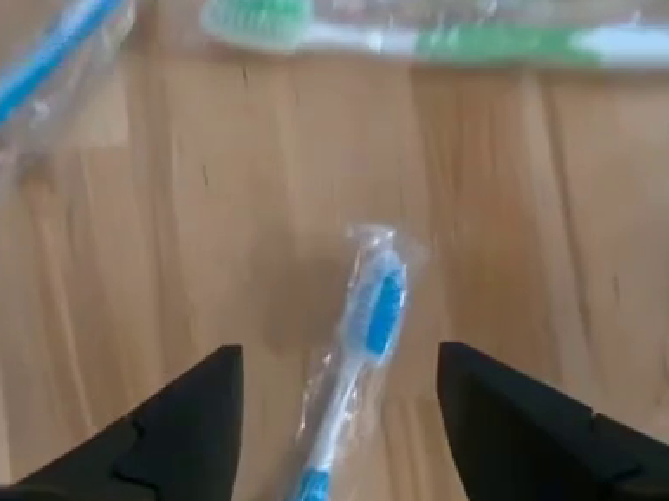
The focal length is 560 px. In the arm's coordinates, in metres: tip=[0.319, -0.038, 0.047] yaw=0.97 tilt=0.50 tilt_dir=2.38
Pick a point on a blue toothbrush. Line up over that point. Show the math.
Blue toothbrush: at (352, 377)
Going straight down, the gripper lands at: (316, 353)
Gap right in the picture: about 0.010 m
Gap up in the picture: about -0.006 m
Picture right, in the arm's axes = (cos(yaw), sin(yaw)) = (cos(0.97), sin(0.97)) = (0.565, 0.825)
Picture up, in the arm's axes = (-sin(yaw), cos(yaw)) = (-0.825, 0.565)
Move = gap right * picture right + gap up * picture up = 0.010 * (0.565, 0.825) + (-0.006) * (-0.825, 0.565) = (0.011, 0.005) m
Goal = tip + move = (0.319, -0.038) + (0.011, 0.005) = (0.330, -0.033) m
Distance to move = sqrt(0.011^2 + 0.005^2) = 0.012 m
Lined up to begin with (within 0.02 m)? 0.012 < 0.02, so yes
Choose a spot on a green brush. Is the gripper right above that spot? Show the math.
Green brush: at (477, 39)
Going straight down, the gripper lands at: (316, 353)
Gap right in the picture: about 0.050 m
Gap up in the picture: about 0.097 m
Picture right, in the arm's axes = (cos(yaw), sin(yaw)) = (cos(0.97), sin(0.97)) = (0.565, 0.825)
Picture up, in the arm's axes = (-sin(yaw), cos(yaw)) = (-0.825, 0.565)
Move = gap right * picture right + gap up * picture up = 0.050 * (0.565, 0.825) + 0.097 * (-0.825, 0.565) = (-0.052, 0.096) m
Goal = tip + move = (0.319, -0.038) + (-0.052, 0.096) = (0.267, 0.058) m
Distance to move = sqrt((-0.052)^2 + 0.096^2) = 0.109 m
Lined up (within 0.02 m)? 0.109 >= 0.02, so no
